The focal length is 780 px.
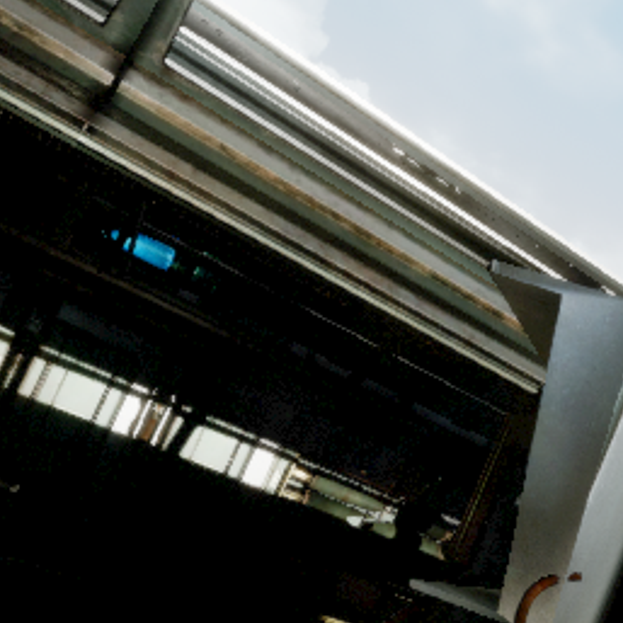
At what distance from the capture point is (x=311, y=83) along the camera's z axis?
3288 millimetres

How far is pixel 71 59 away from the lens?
241 centimetres

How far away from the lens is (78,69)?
2402 millimetres

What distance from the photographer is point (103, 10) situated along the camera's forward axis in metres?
3.76

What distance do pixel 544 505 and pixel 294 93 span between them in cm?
376

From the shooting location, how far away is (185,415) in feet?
34.1

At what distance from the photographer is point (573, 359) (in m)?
1.41

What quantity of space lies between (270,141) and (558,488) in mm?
1671

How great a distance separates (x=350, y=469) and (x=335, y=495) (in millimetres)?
437

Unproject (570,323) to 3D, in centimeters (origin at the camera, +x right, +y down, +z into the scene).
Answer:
(49, 3, 140)

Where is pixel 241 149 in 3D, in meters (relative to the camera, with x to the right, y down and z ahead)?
(-0.20, -0.49, 2.61)

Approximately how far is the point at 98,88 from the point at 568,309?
1567 millimetres

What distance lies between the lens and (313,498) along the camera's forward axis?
1087 cm

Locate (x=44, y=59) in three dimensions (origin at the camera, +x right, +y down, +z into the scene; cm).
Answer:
(-69, -66, 234)

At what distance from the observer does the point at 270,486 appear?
10685mm

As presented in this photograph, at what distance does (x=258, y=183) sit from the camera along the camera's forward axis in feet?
8.29

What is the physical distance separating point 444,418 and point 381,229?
33.5 feet
